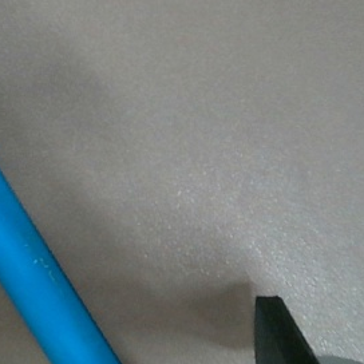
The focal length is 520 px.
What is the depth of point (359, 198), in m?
0.15
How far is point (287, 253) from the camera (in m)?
0.15
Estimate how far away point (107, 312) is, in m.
0.14
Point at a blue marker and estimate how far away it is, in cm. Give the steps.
Location: (28, 273)
Edges: (15, 304), (64, 274)
Size in the image = √((64 − 15)² + (304 − 274)²) = 57 px
Physical size ≈ 1.4 cm
Depth = focal length × physical size ÷ size in the image = 520 × 1.4 ÷ 57 = 12.8 cm
